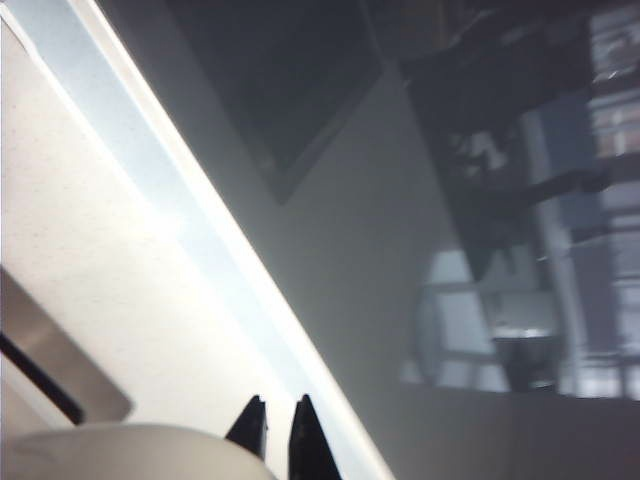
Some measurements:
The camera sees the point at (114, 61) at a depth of 27.1 centimeters.
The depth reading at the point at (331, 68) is 24.2 centimeters.
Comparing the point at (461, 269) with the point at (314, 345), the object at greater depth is the point at (314, 345).
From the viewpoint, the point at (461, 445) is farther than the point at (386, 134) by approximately 17.2 centimeters.
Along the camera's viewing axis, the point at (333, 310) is 36.8 centimeters out.
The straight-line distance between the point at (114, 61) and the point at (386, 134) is 16.7 centimeters.
